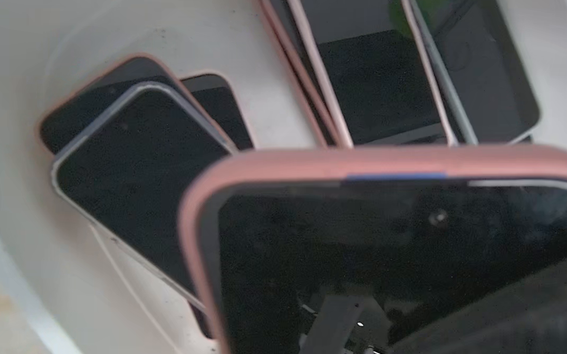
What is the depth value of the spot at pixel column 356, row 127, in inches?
9.2 inches

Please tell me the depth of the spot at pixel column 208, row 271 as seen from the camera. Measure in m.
0.077 meters

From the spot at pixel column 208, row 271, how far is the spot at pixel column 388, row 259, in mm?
37 millimeters

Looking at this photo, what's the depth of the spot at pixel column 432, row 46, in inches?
10.0 inches

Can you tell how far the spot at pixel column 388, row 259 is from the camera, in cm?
6.6 centimeters

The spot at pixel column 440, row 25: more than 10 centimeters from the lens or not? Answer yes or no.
Yes

